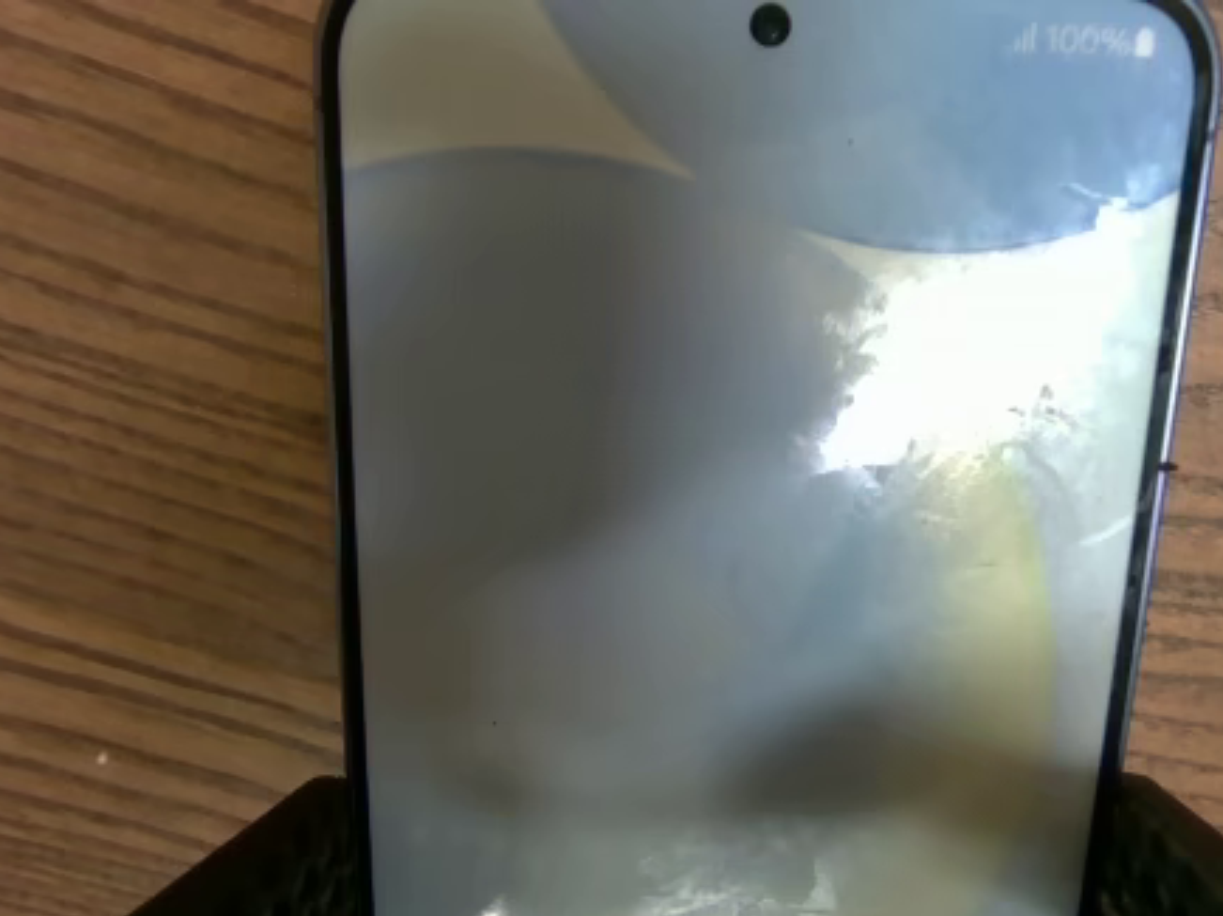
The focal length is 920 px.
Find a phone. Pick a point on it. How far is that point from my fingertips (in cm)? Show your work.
Where the fingertips would meet: at (689, 833), depth ≈ 9.5 cm
Phone: at (753, 424), depth ≈ 8.0 cm
Forward = object depth - fingertip depth = 8.0 - 9.5 = -1.5 cm
Right of the fingertips ≈ 0.6 cm
Down from the fingertips ≈ -4.1 cm
Distance = sqrt(forward^2 + right^2 + down^2) = sqrt((-1.5)^2 + 0.6^2 + (-4.1)^2) = 4.4 cm
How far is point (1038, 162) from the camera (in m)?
0.074
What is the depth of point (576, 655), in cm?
8.4
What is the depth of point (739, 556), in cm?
8.2
